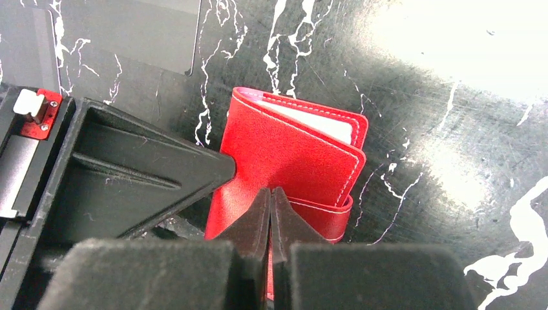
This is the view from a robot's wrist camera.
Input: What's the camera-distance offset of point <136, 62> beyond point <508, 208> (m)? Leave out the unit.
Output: 0.055
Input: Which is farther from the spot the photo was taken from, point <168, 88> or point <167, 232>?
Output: point <167, 232>
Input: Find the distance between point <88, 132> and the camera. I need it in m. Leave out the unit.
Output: 0.122
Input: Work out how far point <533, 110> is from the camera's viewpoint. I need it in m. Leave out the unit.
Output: 0.116
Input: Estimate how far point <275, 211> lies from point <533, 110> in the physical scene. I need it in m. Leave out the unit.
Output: 0.115
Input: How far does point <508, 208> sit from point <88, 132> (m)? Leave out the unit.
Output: 0.194
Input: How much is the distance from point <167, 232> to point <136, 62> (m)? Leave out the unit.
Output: 0.134
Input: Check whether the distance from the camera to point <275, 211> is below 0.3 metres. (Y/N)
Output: Y
